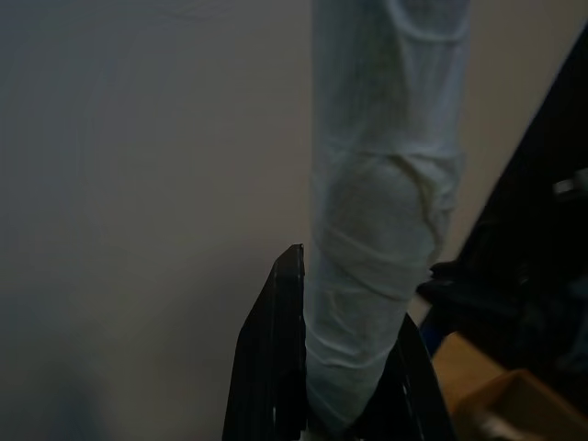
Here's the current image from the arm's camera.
Operator: Judging from the image, how far is the surface at [312, 396] from the surface at [312, 383]?
Robot: About 0.3 centimetres apart.
Operator: Please determine how far apart the surface at [266, 293] and the surface at [345, 372] are.
Robot: About 2.5 centimetres.
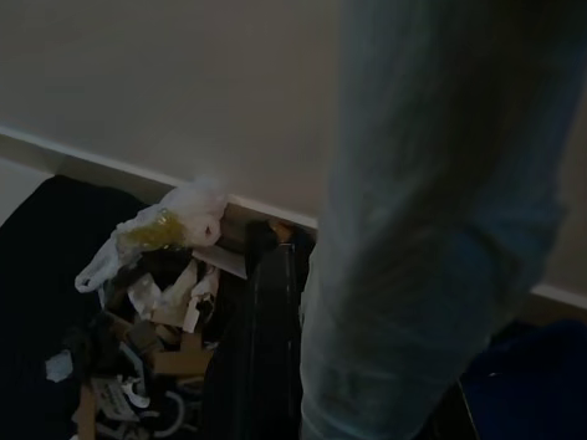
Operator: Judging from the image, how far is the surface at [576, 66] from the surface at [399, 21]?
Robot: About 1.6 centimetres apart.
Operator: Please determine how far apart the surface at [46, 369] and the surface at [133, 288] are.
Robot: About 17.7 centimetres.
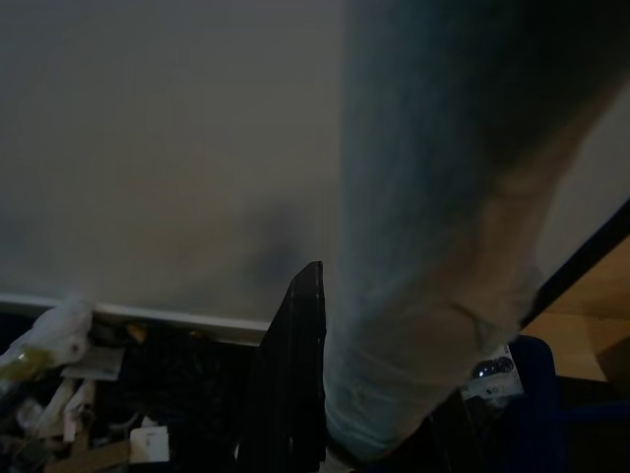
Operator: Judging from the image, how far is the surface at [134, 432] from the surface at [587, 105]?
Robot: About 86.6 centimetres apart.
Operator: Please determine how far apart the surface at [578, 246] and the surface at [605, 99] are.
Robot: About 55.5 centimetres.
